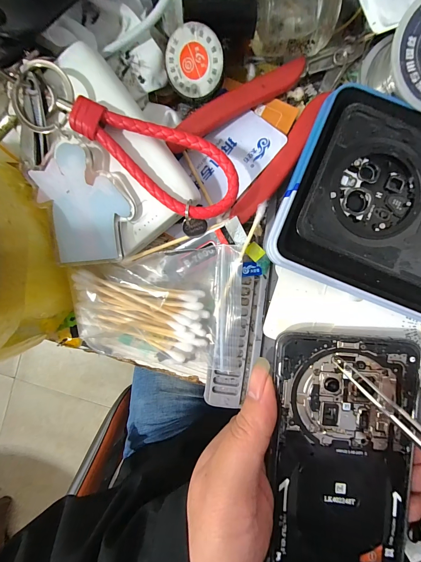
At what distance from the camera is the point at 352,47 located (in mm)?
143

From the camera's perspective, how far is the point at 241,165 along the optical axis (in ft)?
0.494

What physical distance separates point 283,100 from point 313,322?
0.132m

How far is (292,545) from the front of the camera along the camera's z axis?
13.9 centimetres

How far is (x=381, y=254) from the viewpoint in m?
0.135

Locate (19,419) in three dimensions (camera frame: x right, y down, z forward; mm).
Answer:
(-691, 502, 930)

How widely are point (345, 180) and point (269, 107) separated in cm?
6.3

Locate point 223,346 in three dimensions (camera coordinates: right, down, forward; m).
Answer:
(0.008, 0.040, 0.157)

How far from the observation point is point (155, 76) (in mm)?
144

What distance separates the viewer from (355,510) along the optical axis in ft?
0.450

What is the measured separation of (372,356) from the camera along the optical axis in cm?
13.5

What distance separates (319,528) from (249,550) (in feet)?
0.160

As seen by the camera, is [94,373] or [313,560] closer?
[313,560]

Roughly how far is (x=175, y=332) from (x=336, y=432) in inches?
4.08

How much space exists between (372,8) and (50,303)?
230mm

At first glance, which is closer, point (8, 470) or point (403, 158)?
point (403, 158)

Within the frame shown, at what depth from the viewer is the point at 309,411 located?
13.8 cm

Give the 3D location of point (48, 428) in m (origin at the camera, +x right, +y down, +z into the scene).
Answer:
(-0.578, 0.527, 0.915)

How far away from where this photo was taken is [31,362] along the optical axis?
90.8 centimetres

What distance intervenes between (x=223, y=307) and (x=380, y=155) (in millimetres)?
117

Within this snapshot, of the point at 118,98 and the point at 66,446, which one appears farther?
the point at 66,446
